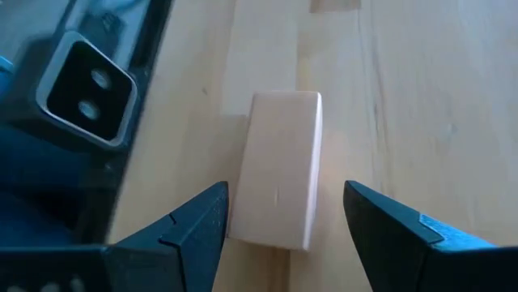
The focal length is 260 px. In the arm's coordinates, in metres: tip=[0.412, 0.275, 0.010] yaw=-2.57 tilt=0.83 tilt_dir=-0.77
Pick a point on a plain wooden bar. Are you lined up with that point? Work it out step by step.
Plain wooden bar: at (278, 165)
Spot straight below the gripper: (289, 191)
Error right in the picture ≈ -0.001 m
Error up in the picture ≈ 0.006 m
Picture right, in the arm's axes = (cos(yaw), sin(yaw)) = (cos(-2.57), sin(-2.57)) = (-0.841, -0.541)
Picture up, in the arm's axes = (-sin(yaw), cos(yaw)) = (0.541, -0.841)
Move = error right · picture right + error up · picture up = -0.001 · (-0.841, -0.541) + 0.006 · (0.541, -0.841) = (0.004, -0.005) m
Goal = tip + move = (0.412, 0.275) + (0.004, -0.005) = (0.416, 0.270) m
Length of the move = √(0.004² + (-0.005)²) = 0.006 m
Lined up (within 0.02 m)? 0.006 < 0.02, so yes
